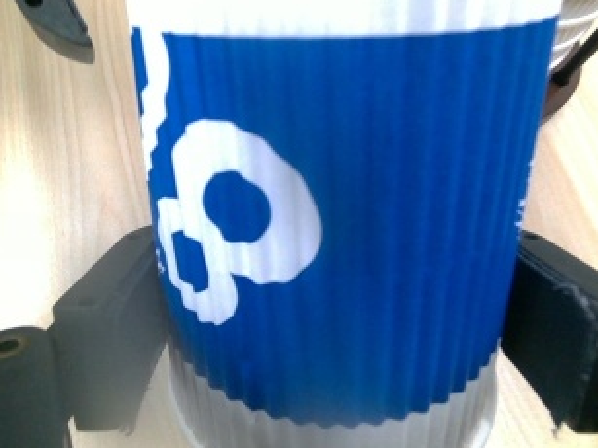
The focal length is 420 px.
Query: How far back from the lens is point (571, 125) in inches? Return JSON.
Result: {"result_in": 8.6}
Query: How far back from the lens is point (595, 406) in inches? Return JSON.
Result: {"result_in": 2.7}
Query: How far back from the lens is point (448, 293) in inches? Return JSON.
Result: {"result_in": 2.3}
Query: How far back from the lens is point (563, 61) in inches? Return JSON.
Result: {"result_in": 8.1}
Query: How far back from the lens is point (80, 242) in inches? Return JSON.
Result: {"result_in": 7.5}
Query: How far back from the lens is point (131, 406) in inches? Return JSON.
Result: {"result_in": 2.8}
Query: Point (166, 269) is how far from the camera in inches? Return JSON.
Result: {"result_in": 2.6}
